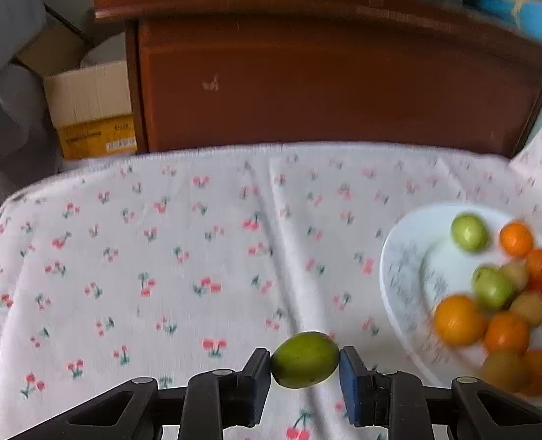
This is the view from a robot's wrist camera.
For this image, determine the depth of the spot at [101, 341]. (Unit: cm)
19.9 cm
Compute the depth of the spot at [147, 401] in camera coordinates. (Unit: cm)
8.0 cm
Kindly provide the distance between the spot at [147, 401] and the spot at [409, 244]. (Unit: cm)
22.6 cm
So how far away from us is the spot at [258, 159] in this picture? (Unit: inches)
13.4 in
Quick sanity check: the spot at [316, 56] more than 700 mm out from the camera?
Nope
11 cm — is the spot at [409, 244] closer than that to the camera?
Nope
